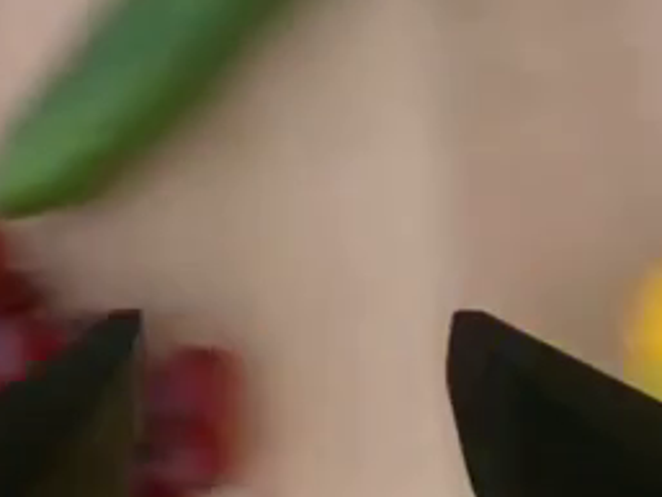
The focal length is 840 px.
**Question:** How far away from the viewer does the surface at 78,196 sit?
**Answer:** 22.4 cm

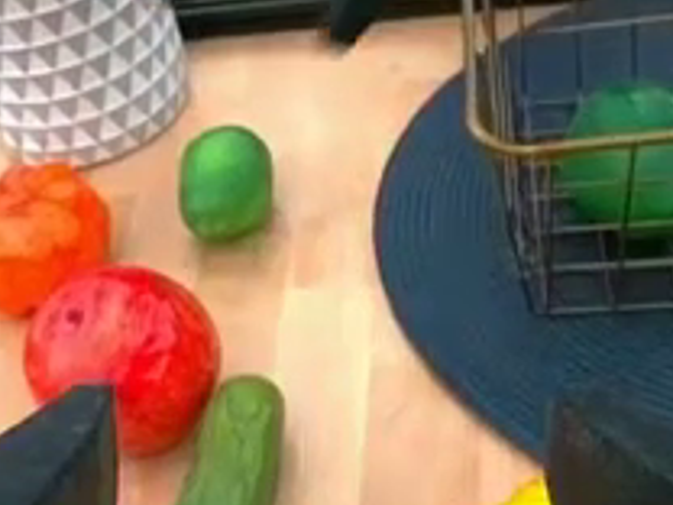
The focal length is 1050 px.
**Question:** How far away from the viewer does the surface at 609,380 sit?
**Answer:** 44.6 cm

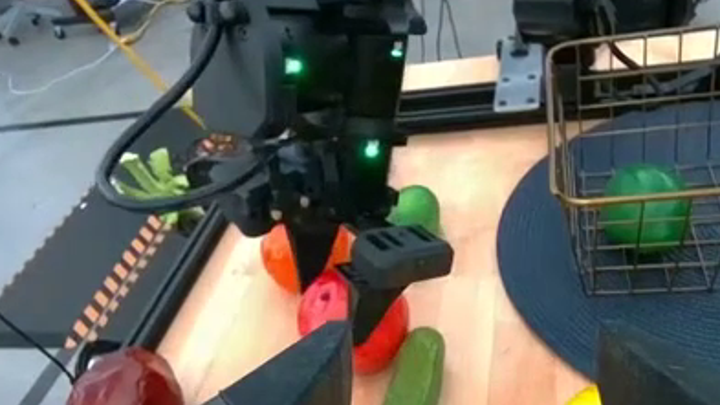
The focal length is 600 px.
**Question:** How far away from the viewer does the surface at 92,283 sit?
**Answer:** 208.5 cm

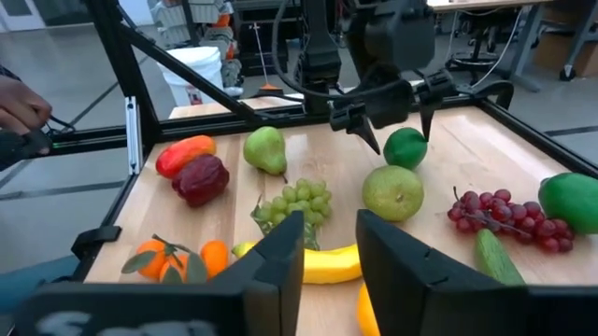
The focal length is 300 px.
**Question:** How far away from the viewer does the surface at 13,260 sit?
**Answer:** 149.8 cm

